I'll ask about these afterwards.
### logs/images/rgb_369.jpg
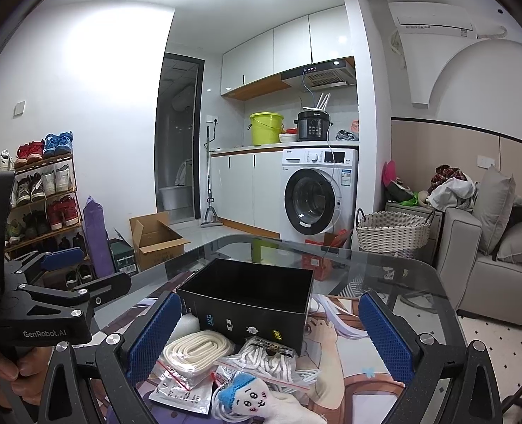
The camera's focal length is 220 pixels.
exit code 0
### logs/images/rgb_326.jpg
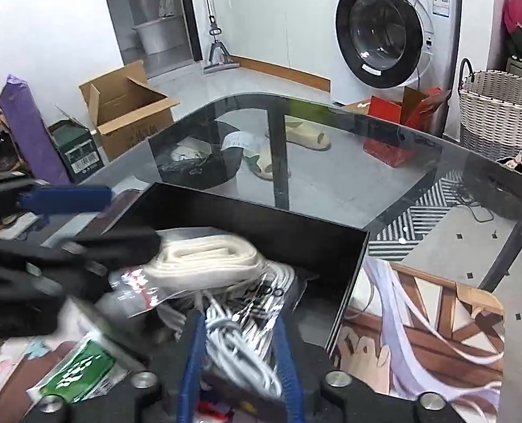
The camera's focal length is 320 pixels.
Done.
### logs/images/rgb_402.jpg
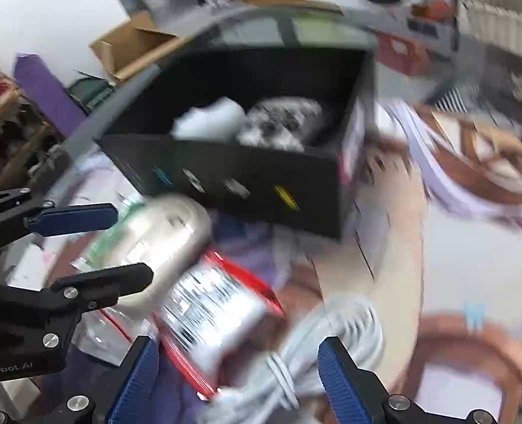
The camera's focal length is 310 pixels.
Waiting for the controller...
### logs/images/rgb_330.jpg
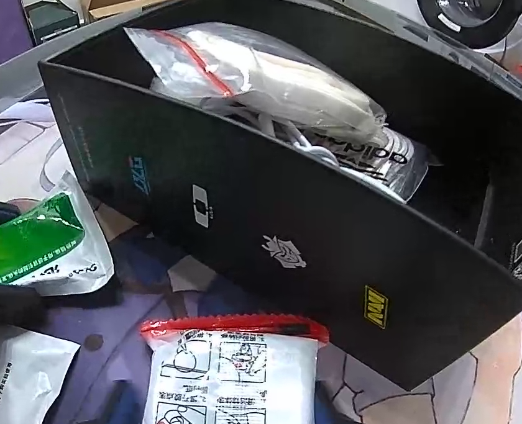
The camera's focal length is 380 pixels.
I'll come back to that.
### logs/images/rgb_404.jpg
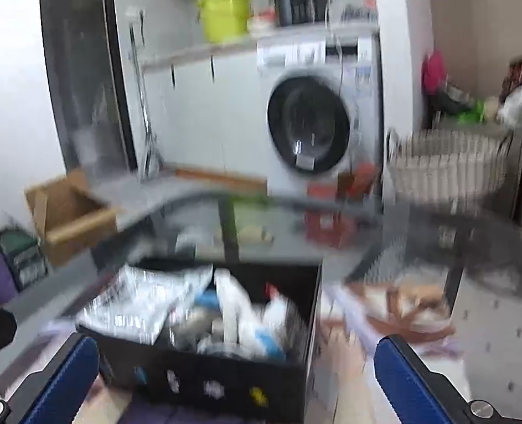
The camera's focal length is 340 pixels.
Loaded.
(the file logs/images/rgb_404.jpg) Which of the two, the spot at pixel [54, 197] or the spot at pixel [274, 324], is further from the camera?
spot at pixel [54, 197]

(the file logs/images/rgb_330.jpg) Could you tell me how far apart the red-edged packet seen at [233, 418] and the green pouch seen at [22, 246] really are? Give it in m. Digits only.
0.11

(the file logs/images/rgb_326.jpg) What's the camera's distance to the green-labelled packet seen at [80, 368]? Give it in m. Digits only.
0.19

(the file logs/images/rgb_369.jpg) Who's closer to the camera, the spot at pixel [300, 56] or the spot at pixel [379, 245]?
spot at pixel [379, 245]

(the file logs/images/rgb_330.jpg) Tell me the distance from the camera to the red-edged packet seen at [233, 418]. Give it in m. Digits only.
0.09

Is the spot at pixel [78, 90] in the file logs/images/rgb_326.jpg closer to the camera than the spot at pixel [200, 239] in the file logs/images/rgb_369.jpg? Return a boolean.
True

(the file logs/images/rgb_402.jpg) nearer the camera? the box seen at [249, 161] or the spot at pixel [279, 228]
box seen at [249, 161]

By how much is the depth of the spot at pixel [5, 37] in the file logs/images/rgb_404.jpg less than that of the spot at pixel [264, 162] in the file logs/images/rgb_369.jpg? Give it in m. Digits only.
0.89

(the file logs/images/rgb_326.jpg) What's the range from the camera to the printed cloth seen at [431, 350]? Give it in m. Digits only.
0.19

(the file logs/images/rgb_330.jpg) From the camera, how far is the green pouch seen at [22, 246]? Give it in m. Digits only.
0.14

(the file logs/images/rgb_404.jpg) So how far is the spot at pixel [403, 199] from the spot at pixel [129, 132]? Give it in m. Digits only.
2.03

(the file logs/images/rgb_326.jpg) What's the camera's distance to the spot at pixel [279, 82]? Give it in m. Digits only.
1.91

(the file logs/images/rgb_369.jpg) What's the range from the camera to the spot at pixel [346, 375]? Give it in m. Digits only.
0.19

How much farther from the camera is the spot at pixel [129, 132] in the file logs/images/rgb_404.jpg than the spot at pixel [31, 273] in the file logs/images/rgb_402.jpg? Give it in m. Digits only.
2.14

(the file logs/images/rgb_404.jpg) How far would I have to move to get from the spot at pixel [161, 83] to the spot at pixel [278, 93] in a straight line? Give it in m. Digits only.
1.12

